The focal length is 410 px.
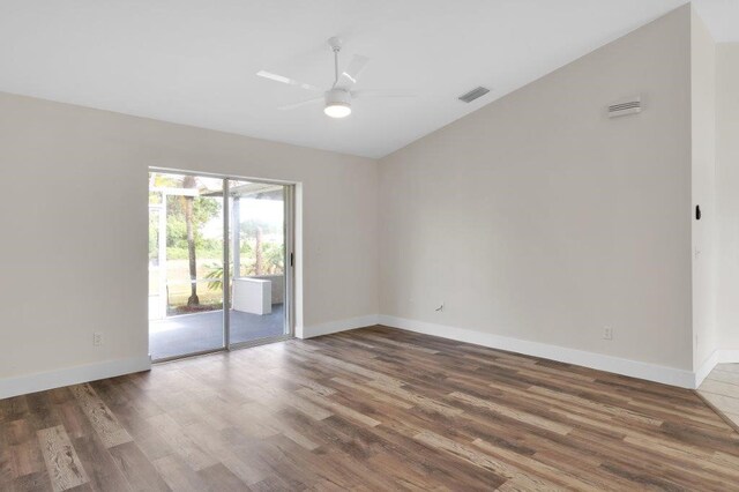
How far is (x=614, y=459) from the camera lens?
255 cm

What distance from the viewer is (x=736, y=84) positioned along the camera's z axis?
4.41 meters

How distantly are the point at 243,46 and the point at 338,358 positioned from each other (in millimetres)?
3358

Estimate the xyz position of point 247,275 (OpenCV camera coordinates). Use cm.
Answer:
(-163, 39, 544)

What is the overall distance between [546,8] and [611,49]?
116cm

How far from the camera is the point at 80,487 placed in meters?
2.30

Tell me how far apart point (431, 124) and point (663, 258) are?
10.4 ft

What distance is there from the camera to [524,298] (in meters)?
4.89

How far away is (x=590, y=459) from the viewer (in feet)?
8.38

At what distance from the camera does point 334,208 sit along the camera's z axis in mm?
6137

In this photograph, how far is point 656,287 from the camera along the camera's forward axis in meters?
3.93

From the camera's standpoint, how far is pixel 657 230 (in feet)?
12.9

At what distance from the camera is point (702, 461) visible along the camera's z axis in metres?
2.52

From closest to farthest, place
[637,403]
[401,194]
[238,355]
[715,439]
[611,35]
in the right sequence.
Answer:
1. [715,439]
2. [637,403]
3. [611,35]
4. [238,355]
5. [401,194]

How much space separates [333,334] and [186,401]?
105 inches

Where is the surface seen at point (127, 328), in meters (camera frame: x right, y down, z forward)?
(-2.54, 0.87, 4.27)

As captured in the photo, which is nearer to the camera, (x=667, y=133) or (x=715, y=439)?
(x=715, y=439)

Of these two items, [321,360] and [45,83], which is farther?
[321,360]

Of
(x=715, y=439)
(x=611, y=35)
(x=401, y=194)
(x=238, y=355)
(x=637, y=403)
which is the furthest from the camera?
(x=401, y=194)

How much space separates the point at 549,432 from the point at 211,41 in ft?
12.9

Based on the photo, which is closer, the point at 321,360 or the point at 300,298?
the point at 321,360

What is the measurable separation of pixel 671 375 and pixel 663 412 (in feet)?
2.59

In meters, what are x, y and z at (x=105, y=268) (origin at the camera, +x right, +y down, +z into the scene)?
(-2.68, 0.23, 4.14)
